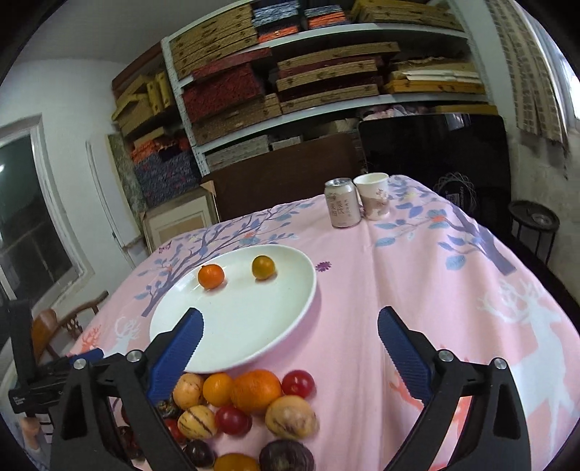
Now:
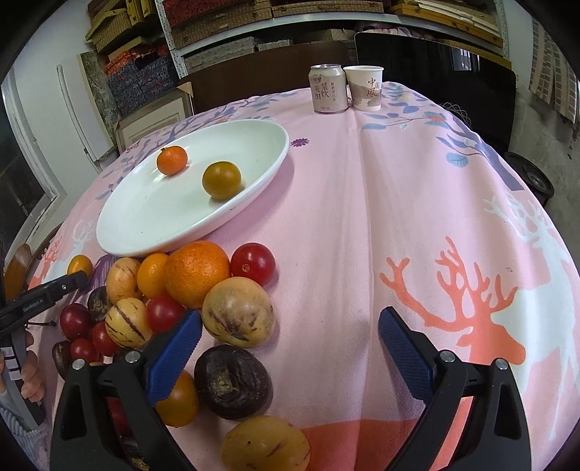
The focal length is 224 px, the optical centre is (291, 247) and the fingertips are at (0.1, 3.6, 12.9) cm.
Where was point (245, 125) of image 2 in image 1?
[275, 252]
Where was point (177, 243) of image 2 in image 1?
[236, 367]
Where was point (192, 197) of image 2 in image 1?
[236, 318]
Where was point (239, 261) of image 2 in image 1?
[289, 384]
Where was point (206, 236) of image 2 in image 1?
[258, 360]
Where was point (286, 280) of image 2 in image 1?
[322, 392]
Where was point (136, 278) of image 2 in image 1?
[202, 390]
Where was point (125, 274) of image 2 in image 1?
[192, 387]
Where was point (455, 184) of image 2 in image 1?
[453, 290]
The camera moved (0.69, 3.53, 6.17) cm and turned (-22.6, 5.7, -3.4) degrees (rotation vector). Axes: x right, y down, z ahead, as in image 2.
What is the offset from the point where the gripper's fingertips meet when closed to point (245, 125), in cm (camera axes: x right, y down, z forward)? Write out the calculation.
Same point in image 1: (275, 252)
Lens distortion: too large to triangulate
Depth by eye ~ 28.2 cm
Right of the camera ~ -6.6 cm
Down from the camera ~ -17.5 cm
From the fingertips = (right, down, depth) - fingertips = (-6.6, -17.5, 28.2) - (0.1, 3.6, 12.9) = (-6.7, -21.1, 15.3) cm
Is that point where the fingertips would close? no
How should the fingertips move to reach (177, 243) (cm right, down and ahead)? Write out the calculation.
Same point in image 1: (236, 367)
Lens distortion: too large to triangulate
Depth by eye ~ 15.1 cm
Right of the camera ~ -8.5 cm
Down from the camera ~ -0.3 cm
From the fingertips = (right, down, depth) - fingertips = (-8.5, -0.3, 15.1) - (0.1, 3.6, 12.9) = (-8.6, -3.9, 2.2) cm
Is that point where the fingertips would close? no
